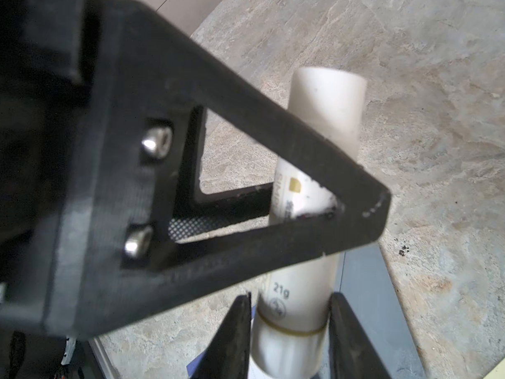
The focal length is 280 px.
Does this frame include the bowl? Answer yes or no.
no
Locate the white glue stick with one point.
(326, 110)
